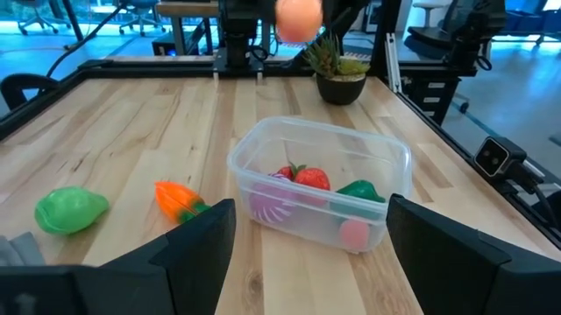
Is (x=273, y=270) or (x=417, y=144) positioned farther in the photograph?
(x=417, y=144)

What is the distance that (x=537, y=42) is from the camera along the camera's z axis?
13.867 ft

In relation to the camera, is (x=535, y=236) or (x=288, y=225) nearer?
(x=288, y=225)

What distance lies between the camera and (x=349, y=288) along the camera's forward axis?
0.26 m

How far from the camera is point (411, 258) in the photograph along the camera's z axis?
0.09m

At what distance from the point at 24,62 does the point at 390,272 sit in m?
4.07

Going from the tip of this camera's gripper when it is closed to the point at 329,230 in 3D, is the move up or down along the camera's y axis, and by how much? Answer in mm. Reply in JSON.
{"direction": "down", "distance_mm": 49}

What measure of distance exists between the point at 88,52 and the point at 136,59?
126.54 inches

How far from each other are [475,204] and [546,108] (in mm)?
3308

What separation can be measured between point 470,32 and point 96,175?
893 mm

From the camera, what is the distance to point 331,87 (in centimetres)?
56.5

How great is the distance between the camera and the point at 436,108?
81.2 centimetres

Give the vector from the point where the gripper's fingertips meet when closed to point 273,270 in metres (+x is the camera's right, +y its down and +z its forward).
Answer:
(-0.020, 0.087, 0.164)

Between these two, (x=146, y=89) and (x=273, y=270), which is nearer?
(x=273, y=270)

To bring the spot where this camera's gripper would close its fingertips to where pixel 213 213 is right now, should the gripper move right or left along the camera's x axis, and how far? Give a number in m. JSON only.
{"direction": "left", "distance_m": 0.032}

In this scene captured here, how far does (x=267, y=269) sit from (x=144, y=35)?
177.05 inches

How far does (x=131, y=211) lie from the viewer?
1.087 ft

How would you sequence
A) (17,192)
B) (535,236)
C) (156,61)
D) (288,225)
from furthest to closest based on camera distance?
(156,61)
(17,192)
(535,236)
(288,225)

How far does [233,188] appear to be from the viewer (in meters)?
0.37

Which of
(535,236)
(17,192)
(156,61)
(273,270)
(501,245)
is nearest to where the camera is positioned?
(501,245)

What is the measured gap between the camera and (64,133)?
0.47m

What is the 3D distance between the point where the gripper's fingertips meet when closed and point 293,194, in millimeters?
146

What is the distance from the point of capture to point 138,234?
30.4 cm

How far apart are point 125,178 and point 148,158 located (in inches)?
1.87

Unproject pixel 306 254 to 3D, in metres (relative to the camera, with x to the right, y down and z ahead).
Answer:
(0.024, 0.096, 0.291)

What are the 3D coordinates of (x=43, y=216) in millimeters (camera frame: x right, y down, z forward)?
(-236, 55, 277)

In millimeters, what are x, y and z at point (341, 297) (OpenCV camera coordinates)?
(52, 123, 254)
